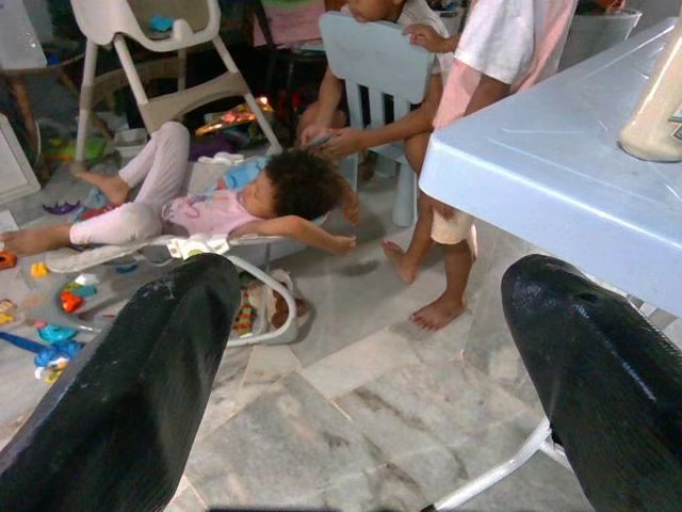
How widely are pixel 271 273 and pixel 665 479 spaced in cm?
111.1

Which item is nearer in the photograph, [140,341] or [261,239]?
[140,341]

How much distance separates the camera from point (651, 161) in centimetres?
31.8

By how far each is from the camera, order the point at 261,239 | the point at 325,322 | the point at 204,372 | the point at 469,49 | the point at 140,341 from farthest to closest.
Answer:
the point at 325,322, the point at 261,239, the point at 469,49, the point at 204,372, the point at 140,341

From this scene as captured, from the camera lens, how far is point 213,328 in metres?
0.086

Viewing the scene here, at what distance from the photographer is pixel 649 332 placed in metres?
0.066

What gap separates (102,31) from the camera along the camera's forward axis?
1218 millimetres

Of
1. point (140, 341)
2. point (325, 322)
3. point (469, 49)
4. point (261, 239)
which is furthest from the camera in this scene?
point (325, 322)

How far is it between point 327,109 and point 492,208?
41.24 inches

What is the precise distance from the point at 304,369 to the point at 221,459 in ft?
0.838

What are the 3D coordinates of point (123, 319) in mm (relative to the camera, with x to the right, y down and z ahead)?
(-35, 10, 68)

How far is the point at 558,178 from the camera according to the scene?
29.2 centimetres

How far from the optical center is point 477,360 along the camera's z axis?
3.461ft

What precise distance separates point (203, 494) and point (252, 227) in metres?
0.524

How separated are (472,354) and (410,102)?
68.3 centimetres

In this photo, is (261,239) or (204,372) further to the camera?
(261,239)

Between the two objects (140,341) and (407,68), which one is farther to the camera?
(407,68)

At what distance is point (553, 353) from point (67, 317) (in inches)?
45.10

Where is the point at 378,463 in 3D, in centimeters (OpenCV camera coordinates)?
(6.9, 41.2, 85.8)

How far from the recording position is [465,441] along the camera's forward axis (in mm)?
899

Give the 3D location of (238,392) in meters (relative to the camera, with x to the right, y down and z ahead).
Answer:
(-0.233, 0.301, 0.957)

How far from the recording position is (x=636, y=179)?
0.966 ft

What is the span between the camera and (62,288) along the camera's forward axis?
956 mm
